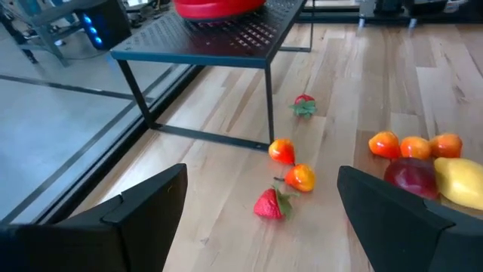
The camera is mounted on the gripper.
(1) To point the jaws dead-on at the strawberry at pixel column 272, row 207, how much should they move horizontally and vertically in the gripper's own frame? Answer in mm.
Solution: right: 20, then down: 99
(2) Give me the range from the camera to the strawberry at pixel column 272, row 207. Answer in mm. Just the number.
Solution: 253
